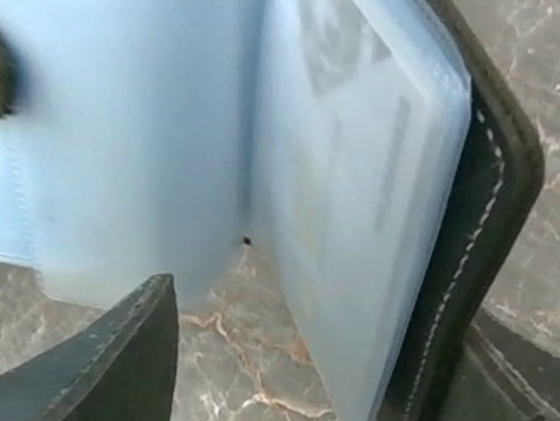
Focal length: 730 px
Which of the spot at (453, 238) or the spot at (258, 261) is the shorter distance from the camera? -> It looks like the spot at (453, 238) is nearer.
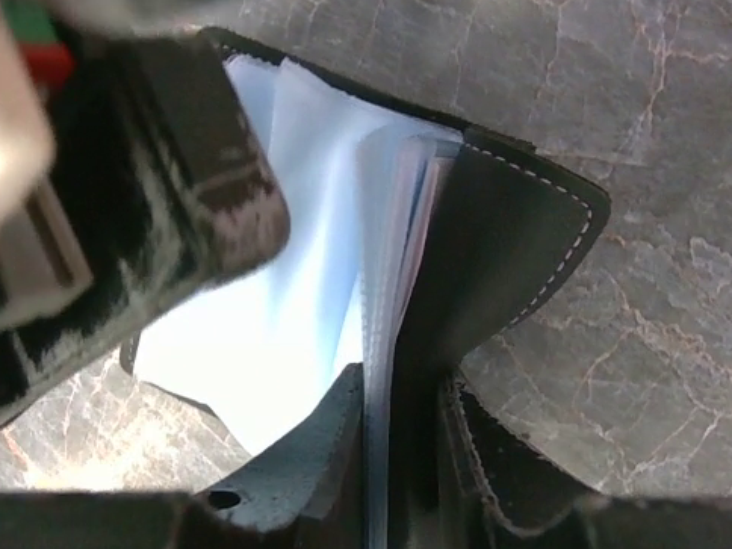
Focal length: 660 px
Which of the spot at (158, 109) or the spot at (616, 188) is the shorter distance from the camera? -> It looks like the spot at (158, 109) is nearer.
